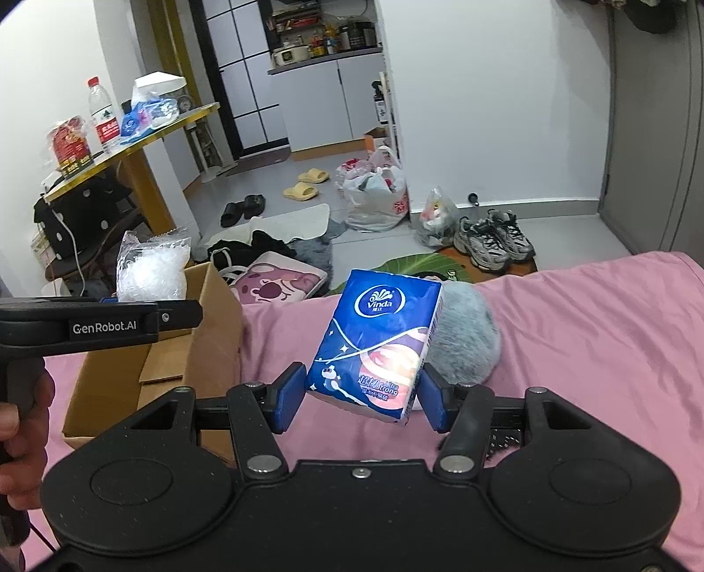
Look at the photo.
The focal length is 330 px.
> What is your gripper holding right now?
My gripper is holding a blue Vinda pack between its two fingertips.
> In terms of distance to the camera, which is greater: the point at (x=548, y=351) or the point at (x=562, y=215)?
It would be the point at (x=562, y=215).
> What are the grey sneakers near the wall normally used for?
Wearing on the feet
> Given the point at (x=144, y=291) and the Vinda tissue pack at (x=381, y=339), return the one closer to the camera.
The Vinda tissue pack at (x=381, y=339).
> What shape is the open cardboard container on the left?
It is a rectangular box with an open top.
> Guess how far the pink bed sheet at (x=594, y=352) is from the lens.
The camera is 264 millimeters from the pink bed sheet at (x=594, y=352).
